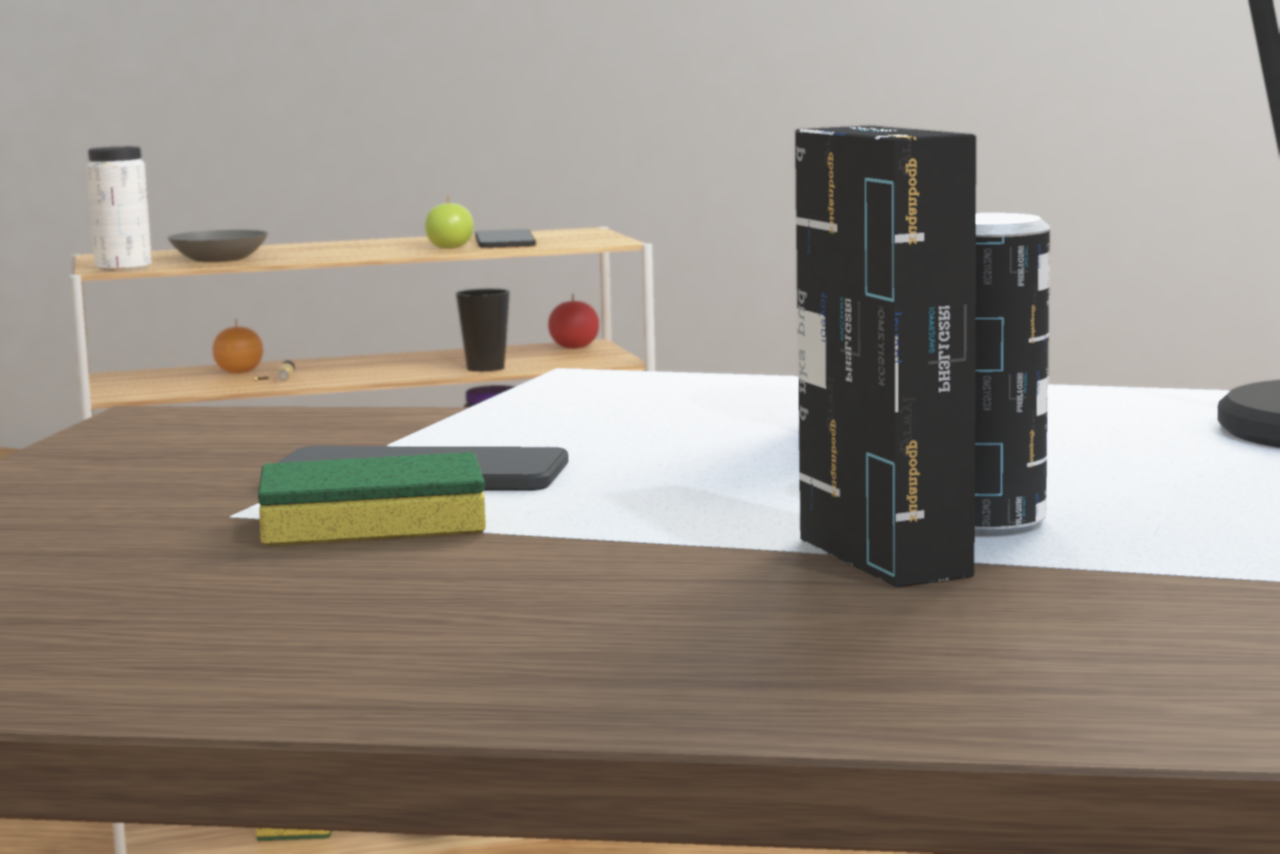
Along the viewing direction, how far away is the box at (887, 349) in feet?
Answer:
2.7 ft.
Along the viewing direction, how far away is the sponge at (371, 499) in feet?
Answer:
3.0 ft.
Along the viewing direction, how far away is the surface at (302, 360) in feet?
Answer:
9.3 ft.
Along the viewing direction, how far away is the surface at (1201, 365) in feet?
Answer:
12.8 ft.
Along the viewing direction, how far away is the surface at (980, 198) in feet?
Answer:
13.3 ft.
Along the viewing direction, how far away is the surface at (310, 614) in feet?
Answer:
2.7 ft.
